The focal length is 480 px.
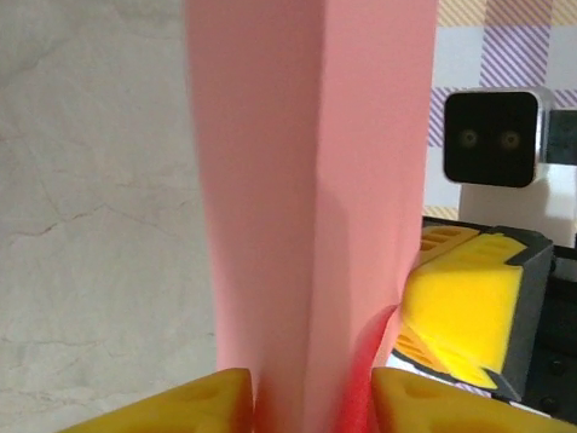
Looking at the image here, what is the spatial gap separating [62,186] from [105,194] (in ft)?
0.120

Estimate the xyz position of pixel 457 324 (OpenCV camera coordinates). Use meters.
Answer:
(0.051, 0.033, 0.142)

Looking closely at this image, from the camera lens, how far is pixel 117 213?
30.7cm

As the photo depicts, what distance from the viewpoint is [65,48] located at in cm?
25.2

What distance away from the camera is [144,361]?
1.158ft

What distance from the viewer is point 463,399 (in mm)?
74

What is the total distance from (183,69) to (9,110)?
16.7 centimetres

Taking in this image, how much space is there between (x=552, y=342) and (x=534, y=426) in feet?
0.452

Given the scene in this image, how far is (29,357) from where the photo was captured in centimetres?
24.8

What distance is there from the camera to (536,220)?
0.203 m

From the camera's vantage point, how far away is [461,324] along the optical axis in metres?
0.142

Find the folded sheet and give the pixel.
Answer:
[309, 163]

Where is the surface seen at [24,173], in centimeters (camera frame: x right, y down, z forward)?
(-12.8, -2.1, 23.5)

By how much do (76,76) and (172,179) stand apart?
0.392 feet

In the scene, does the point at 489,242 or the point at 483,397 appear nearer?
the point at 483,397

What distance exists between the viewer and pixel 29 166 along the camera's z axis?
23.7cm

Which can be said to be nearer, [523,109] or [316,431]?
[316,431]

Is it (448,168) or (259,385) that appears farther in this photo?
(448,168)
